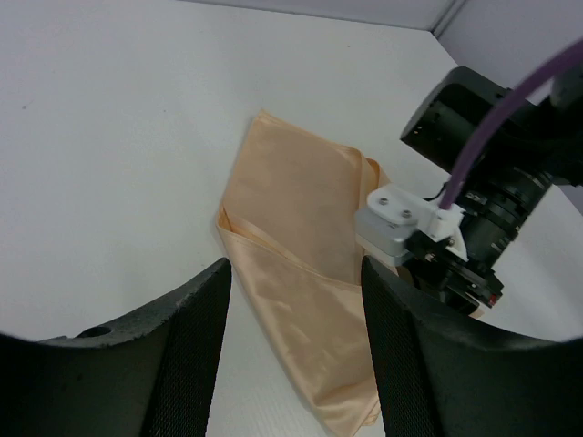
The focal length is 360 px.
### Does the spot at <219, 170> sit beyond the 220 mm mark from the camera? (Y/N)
Y

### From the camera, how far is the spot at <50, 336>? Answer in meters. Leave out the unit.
0.251

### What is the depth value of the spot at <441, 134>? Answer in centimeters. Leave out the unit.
27.1

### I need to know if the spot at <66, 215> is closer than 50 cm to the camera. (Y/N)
Y

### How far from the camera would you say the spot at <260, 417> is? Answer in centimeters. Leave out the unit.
27.5

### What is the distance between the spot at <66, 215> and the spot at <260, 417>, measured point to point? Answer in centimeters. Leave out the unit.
22.9

